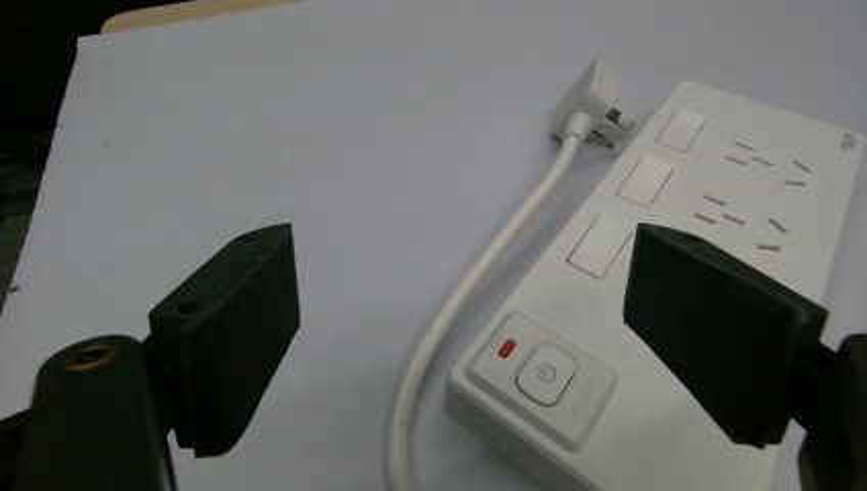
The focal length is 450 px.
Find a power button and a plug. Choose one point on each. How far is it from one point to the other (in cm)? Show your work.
Power button: pixel (546, 373), depth ≈ 13.3 cm
Plug: pixel (587, 99), depth ≈ 21.8 cm
Difference in the image plane ≈ 11.8 cm
Depth difference = 21.8 − 13.3 = 8.5 cm
Distance = √(difference in the image plane² + depth difference²) = √(11.8² + 8.5²) = 14.5 cm
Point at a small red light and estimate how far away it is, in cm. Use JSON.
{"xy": [508, 348], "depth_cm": 13.9}
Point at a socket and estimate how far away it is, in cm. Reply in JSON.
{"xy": [733, 172], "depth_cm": 19.0}
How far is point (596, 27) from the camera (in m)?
0.33
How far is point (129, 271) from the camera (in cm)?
19.6
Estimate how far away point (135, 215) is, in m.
0.22
